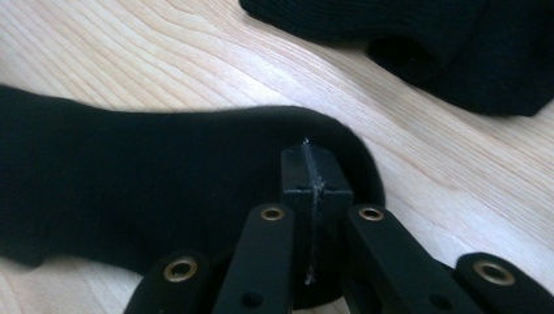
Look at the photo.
The distance between the camera and the surface at [243, 85] comes out to 13.7 cm.
Subtracting the depth of the surface at [395, 123] from that of the surface at [26, 20] gives 4.6 cm.
As the crow flies, the surface at [243, 85] to the surface at [258, 195] is 6.3 cm.
Looking at the surface at [130, 101] and the surface at [258, 195], the one further back is the surface at [130, 101].
